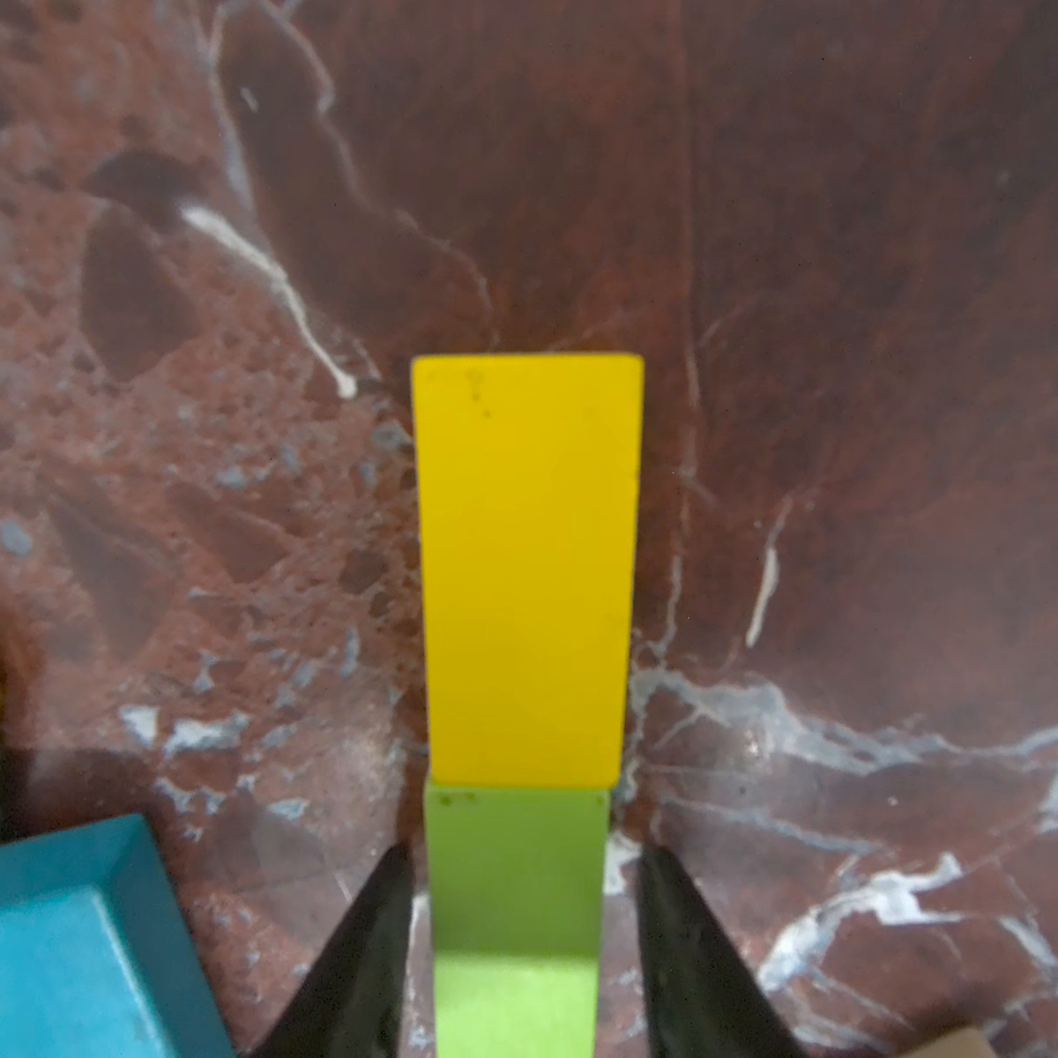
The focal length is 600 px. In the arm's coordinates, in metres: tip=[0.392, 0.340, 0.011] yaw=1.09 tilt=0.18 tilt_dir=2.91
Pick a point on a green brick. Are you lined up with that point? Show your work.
Green brick: at (516, 846)
Spot straight below the gripper: (527, 870)
Gap right in the image ≈ -0.001 m
Gap up in the image ≈ 0.017 m
Image right, in the arm's axes = (cos(yaw), sin(yaw)) = (cos(1.09), sin(1.09)) = (0.462, 0.887)
Image up, in the arm's axes = (-sin(yaw), cos(yaw)) = (-0.887, 0.462)
Move = gap right × image right + gap up × image up = -0.001 × (0.462, 0.887) + 0.017 × (-0.887, 0.462) = (-0.016, 0.007) m
Goal = tip + move = (0.392, 0.340) + (-0.016, 0.007) = (0.376, 0.347) m
Distance to move = √((-0.016)² + 0.007²) = 0.017 m
Lined up (within 0.02 m)? 0.017 < 0.02, so yes
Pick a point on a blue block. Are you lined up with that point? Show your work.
Blue block: at (40, 953)
Spot straight below the gripper: (527, 870)
Gap right in the image ≈ -0.068 m
Gap up in the image ≈ -0.002 m
Image right, in the arm's axes = (cos(yaw), sin(yaw)) = (cos(1.09), sin(1.09)) = (0.462, 0.887)
Image up, in the arm's axes = (-sin(yaw), cos(yaw)) = (-0.887, 0.462)
Move = gap right × image right + gap up × image up = -0.068 × (0.462, 0.887) + (-0.002) × (-0.887, 0.462) = (-0.030, -0.061) m
Goal = tip + move = (0.392, 0.340) + (-0.030, -0.061) = (0.362, 0.279) m
Distance to move = √((-0.030)² + (-0.061)²) = 0.068 m
Lined up (within 0.02 m)? 0.068 ≥ 0.02, so no
